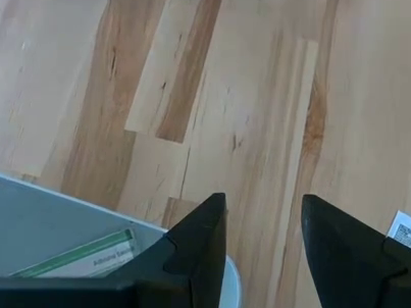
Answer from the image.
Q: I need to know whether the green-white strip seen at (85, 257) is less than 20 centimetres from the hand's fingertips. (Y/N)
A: Y
